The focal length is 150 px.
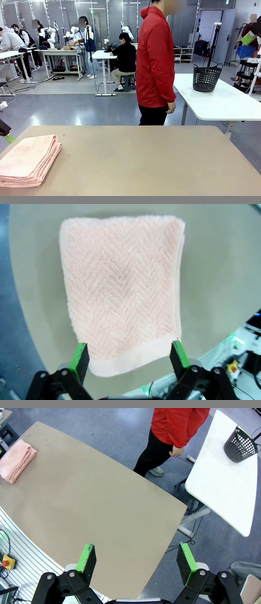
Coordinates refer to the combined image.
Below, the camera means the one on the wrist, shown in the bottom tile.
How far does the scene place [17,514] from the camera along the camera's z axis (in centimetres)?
62.6

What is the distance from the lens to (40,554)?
71.6 centimetres

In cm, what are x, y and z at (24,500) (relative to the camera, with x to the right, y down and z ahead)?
(-57.9, -4.4, 65.1)

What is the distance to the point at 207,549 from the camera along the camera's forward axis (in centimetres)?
163.8

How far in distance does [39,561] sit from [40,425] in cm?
91.7

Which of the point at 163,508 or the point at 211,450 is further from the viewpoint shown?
the point at 211,450

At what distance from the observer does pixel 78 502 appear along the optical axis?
2.264ft

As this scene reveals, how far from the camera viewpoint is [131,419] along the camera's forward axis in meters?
2.019

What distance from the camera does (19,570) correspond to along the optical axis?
26.30 inches

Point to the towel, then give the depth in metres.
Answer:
(16,460), 0.670 metres

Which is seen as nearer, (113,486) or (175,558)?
(113,486)

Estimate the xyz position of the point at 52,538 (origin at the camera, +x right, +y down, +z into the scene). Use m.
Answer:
(-0.374, 0.144, 0.627)

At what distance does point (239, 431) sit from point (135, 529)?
1004mm

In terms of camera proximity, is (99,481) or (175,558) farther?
(175,558)

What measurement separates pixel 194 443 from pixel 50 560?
7.972ft

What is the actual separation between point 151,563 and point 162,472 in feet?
4.411

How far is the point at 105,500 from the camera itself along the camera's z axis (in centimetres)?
71.0

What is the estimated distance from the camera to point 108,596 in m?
0.592
